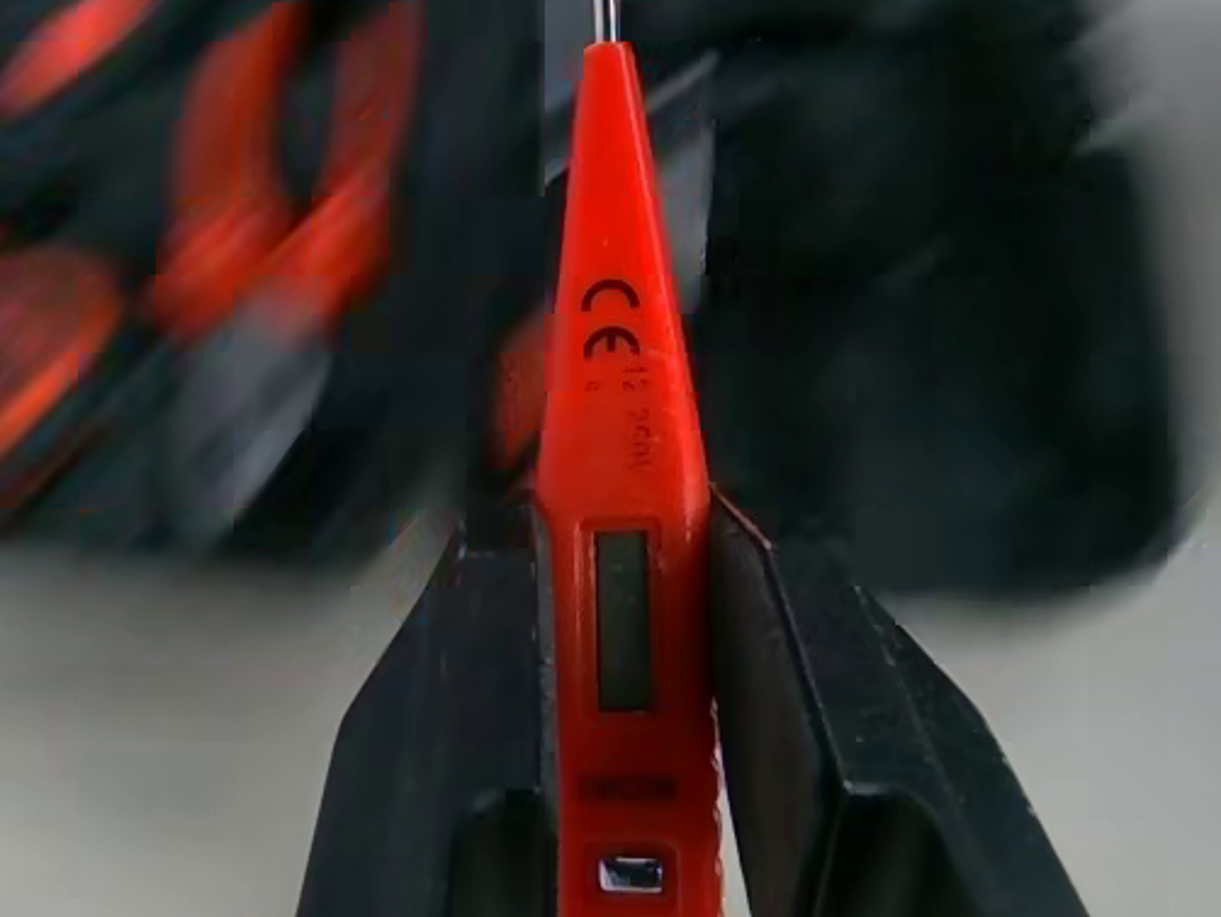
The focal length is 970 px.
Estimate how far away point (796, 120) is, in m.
0.22
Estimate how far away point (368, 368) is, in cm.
19.5
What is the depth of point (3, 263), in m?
0.21
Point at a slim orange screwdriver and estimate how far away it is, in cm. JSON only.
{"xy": [614, 448], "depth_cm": 9.0}
